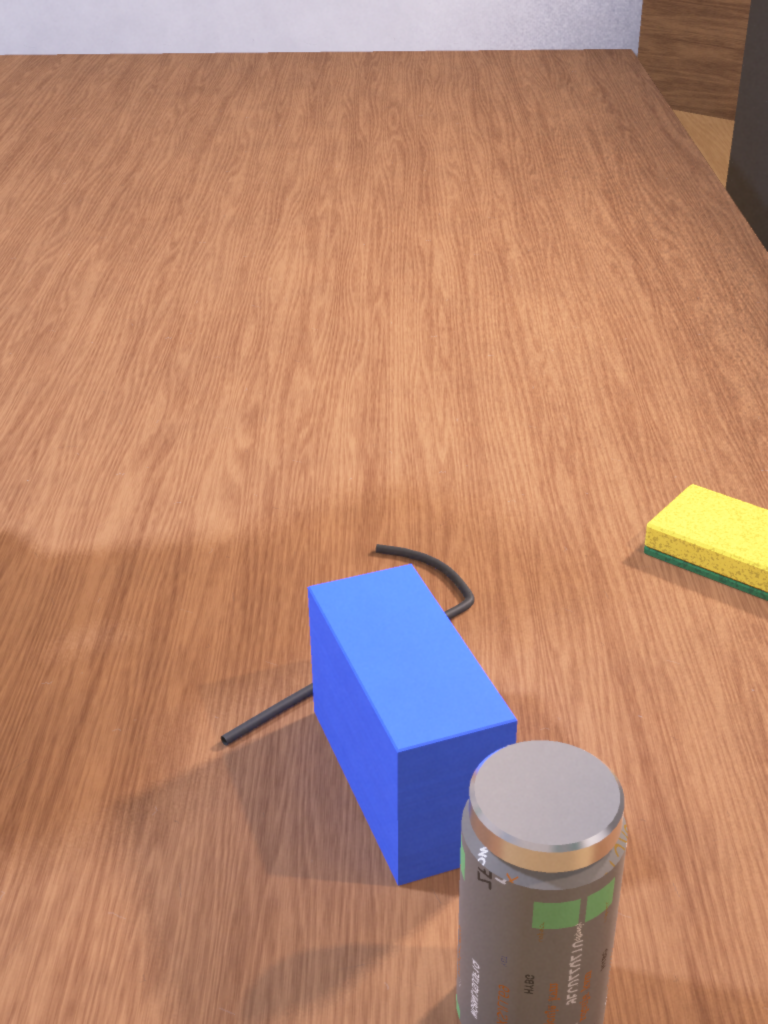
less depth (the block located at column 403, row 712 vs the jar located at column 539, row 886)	The jar
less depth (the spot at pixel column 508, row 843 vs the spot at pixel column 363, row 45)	The spot at pixel column 508, row 843
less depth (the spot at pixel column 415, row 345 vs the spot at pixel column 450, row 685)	The spot at pixel column 450, row 685
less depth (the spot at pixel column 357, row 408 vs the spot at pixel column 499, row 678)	The spot at pixel column 499, row 678
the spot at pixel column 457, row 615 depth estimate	84.2 centimetres
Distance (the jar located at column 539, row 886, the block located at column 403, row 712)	14.6 centimetres
